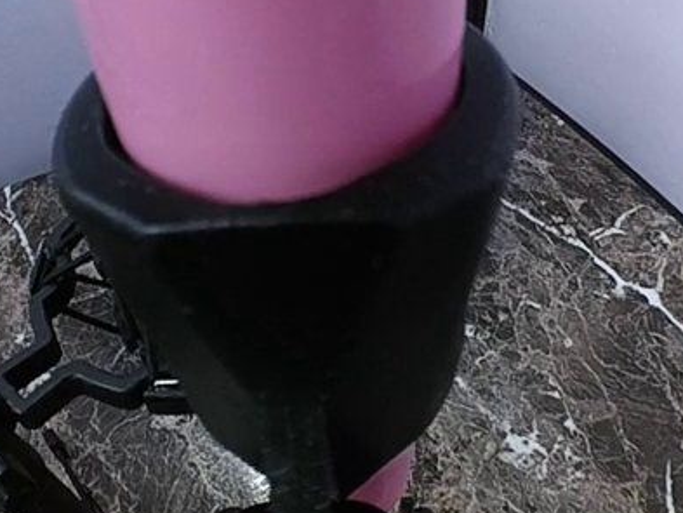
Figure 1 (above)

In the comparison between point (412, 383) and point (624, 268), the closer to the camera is point (412, 383).
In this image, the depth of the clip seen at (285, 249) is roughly 4.5 cm.
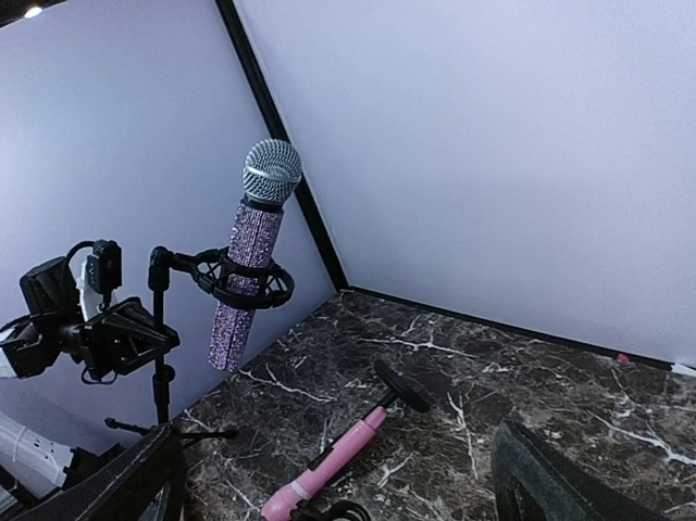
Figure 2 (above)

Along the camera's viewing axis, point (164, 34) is 66.6 cm out.
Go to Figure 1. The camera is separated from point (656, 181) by 49.4 cm.
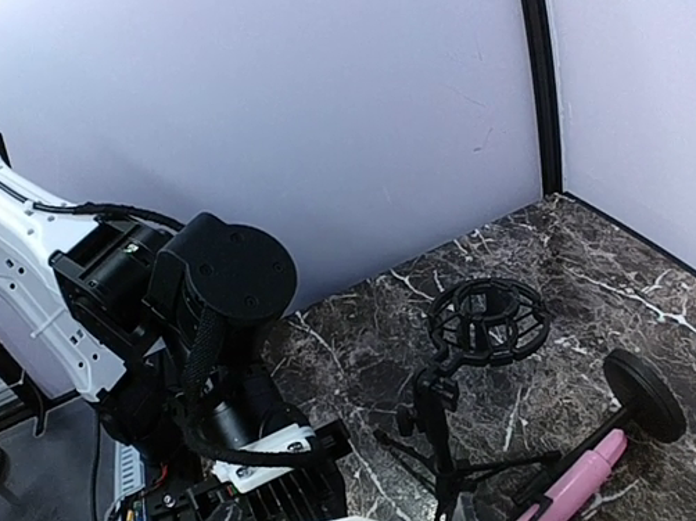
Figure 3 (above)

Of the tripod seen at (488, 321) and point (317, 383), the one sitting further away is point (317, 383).
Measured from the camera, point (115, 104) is 54.3 cm away.
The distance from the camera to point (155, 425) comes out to 49.5 cm.
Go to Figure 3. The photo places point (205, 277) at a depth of 22.2 cm.
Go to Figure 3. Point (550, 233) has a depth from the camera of 71.5 cm.
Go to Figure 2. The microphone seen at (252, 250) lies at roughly 31.5 cm from the camera.
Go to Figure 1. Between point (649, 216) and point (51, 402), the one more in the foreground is point (51, 402).
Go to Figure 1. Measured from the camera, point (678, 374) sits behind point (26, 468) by 21.5 cm.
